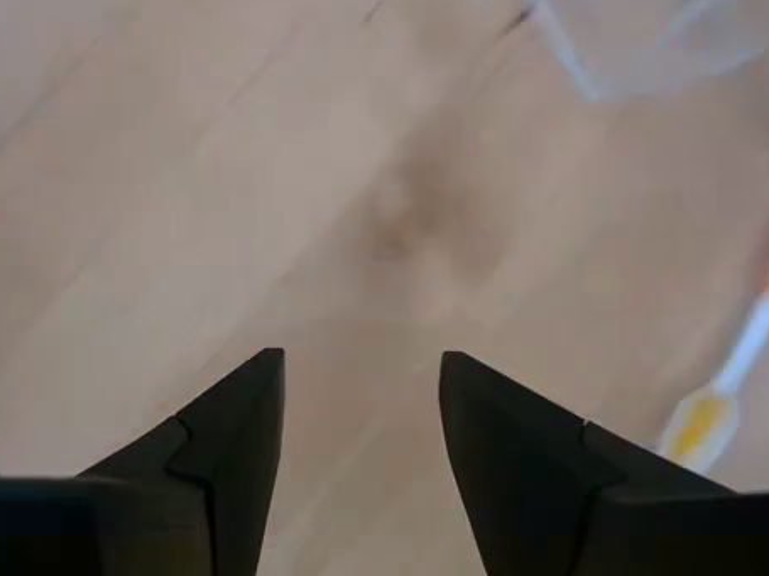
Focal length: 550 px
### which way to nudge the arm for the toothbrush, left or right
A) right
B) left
A

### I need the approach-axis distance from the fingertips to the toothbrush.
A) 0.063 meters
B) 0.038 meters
B

